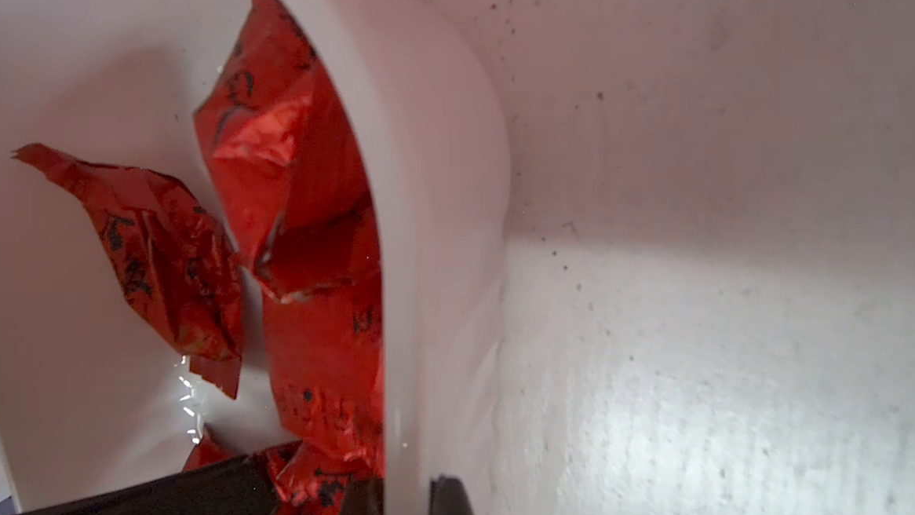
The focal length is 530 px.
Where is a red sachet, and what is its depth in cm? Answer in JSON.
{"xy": [166, 241], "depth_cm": 18.8}
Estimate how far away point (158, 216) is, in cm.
18.6
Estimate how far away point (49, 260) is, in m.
0.194
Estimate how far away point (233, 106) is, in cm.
11.5
